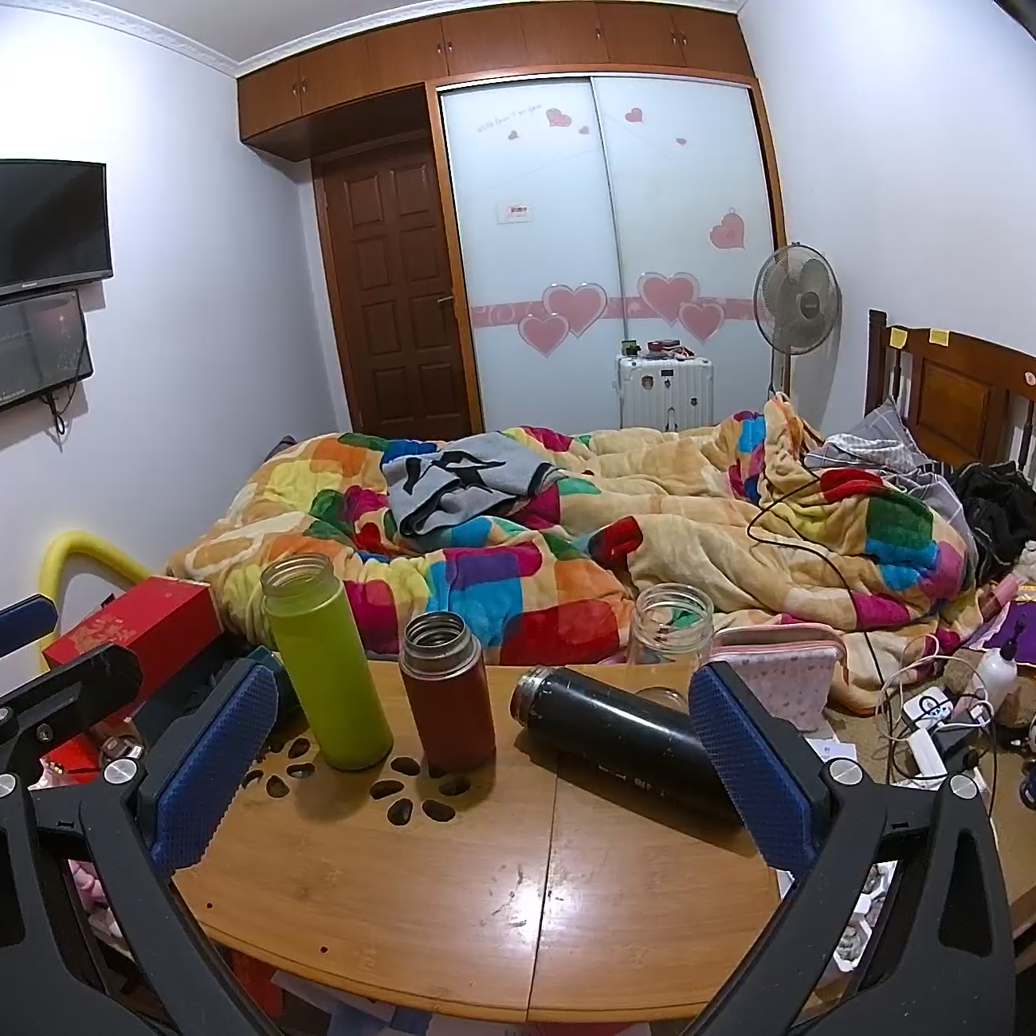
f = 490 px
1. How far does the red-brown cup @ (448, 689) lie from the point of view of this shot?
approx. 32.0 cm
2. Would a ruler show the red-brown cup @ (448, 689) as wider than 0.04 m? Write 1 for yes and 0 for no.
1
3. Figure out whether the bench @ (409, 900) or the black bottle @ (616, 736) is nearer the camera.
the bench
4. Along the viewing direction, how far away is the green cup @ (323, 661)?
approx. 32.5 cm
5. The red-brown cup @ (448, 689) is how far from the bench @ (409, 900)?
approx. 15.4 cm
